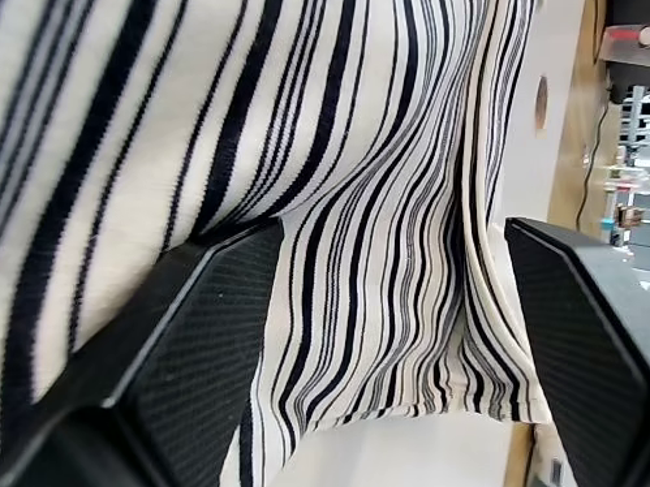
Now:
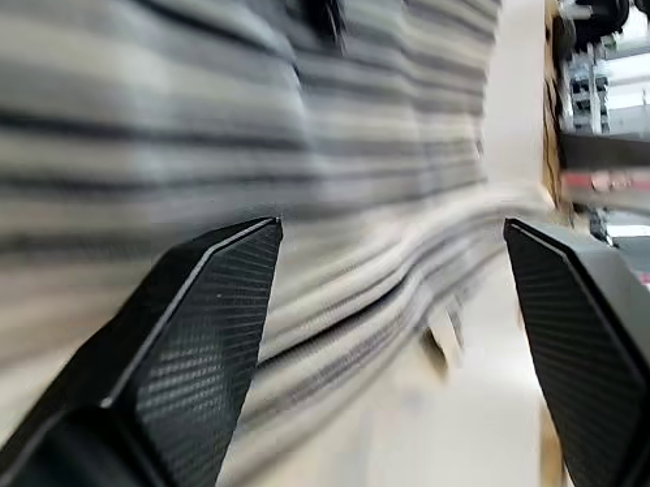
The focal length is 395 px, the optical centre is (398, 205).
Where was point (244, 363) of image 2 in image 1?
on the gripper
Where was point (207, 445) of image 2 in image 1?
on the gripper
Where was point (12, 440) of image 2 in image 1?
on the gripper
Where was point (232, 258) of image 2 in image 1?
on the gripper
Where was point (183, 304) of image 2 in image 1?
on the gripper
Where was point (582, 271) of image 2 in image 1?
on the gripper
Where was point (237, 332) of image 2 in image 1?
on the gripper
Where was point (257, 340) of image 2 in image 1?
on the gripper
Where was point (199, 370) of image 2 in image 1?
on the gripper
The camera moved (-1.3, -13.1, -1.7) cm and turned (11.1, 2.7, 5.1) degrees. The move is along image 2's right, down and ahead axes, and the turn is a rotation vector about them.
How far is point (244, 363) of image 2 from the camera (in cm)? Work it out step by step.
Match in image 1: it moves with the camera, so can't triangulate
Depth by eye: about 8.1 cm
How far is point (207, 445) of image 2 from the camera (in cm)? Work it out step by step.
Match in image 1: it moves with the camera, so can't triangulate
Depth by eye: about 6.7 cm
